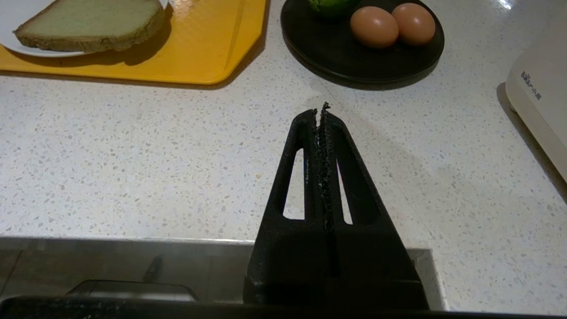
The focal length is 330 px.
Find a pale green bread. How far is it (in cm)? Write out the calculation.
Position in the image: (92, 19)
Edge pixels: (34, 15), (162, 25)
Size in the image = sqrt((162 - 34)^2 + (25 - 15)^2) = 128 px
Physical size ≈ 14.2 cm
Depth = focal length * physical size / size in the image = 330 * 14.2 / 128 = 36.6 cm
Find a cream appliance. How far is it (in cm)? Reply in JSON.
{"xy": [565, 87], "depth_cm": 28.9}
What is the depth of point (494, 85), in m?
0.390
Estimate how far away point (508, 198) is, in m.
0.304
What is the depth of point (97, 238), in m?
0.258
